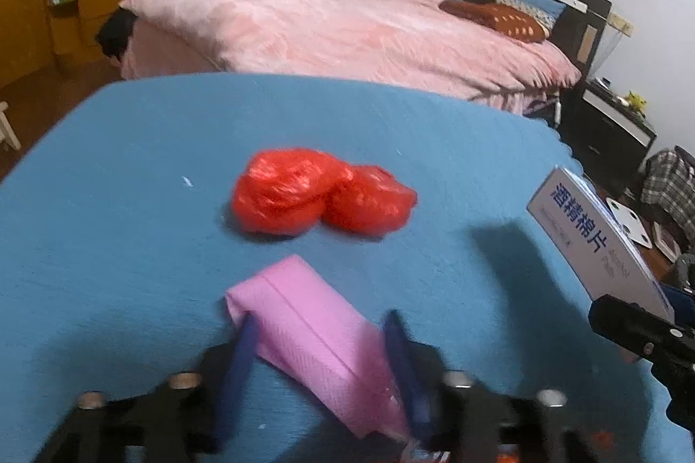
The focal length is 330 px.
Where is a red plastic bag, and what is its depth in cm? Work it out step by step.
Pixel: (369, 205)
Edges: (337, 187), (406, 222)
Size in pixels = sqrt((406 - 337)**2 + (222 - 187)**2) = 77 px
Physical size ~ 4.0 cm
Depth = focal length * physical size / size in pixels = 330 * 4.0 / 77 = 17.1 cm
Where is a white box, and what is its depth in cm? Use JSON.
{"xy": [579, 222], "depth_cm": 12.1}
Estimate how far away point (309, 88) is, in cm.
31.8
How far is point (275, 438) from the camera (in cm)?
10.5
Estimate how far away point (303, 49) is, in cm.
42.9
